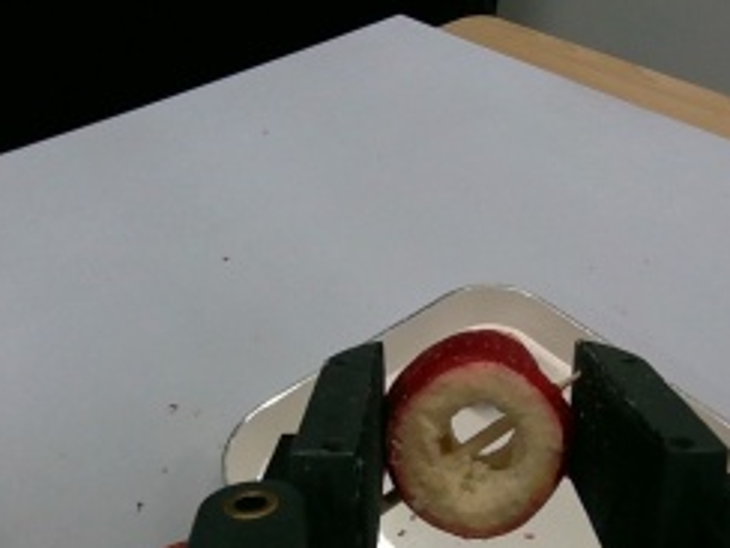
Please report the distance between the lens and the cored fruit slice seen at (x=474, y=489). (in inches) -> 3.2
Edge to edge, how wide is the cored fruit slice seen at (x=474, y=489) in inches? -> 0.9
